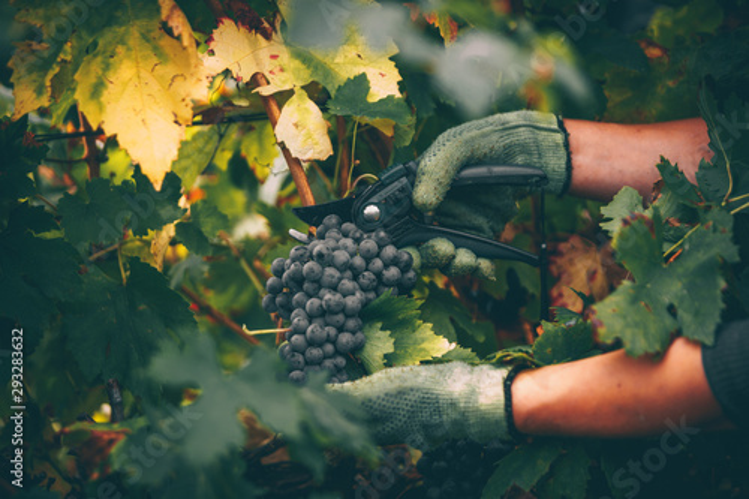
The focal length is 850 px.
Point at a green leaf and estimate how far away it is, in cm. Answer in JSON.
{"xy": [667, 285], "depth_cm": 60.6}
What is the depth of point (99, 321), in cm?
69.9
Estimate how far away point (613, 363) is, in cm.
61.1
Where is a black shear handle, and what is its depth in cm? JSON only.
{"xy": [466, 242], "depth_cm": 75.7}
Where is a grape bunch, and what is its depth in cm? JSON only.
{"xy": [333, 294], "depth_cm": 66.1}
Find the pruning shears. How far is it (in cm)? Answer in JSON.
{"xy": [412, 221], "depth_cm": 74.9}
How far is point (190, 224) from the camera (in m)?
0.79
